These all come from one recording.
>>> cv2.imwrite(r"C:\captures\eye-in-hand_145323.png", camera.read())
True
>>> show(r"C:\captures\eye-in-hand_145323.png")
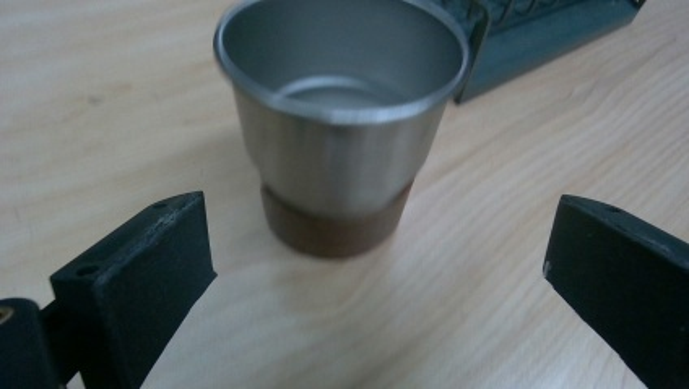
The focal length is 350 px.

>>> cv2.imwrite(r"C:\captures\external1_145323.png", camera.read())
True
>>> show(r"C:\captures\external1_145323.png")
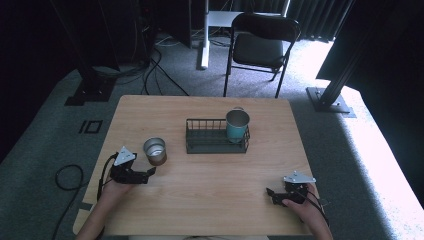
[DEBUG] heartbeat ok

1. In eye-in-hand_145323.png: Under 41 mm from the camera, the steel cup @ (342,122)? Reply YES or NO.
NO
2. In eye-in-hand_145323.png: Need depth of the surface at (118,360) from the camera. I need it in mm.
Approximately 58 mm
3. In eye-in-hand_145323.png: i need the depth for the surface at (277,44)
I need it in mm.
Approximately 143 mm
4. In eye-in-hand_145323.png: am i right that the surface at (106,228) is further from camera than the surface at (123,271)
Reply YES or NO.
YES
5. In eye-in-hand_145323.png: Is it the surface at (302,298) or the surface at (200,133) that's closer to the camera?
The surface at (302,298)
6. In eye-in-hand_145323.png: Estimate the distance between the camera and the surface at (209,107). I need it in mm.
Approximately 211 mm
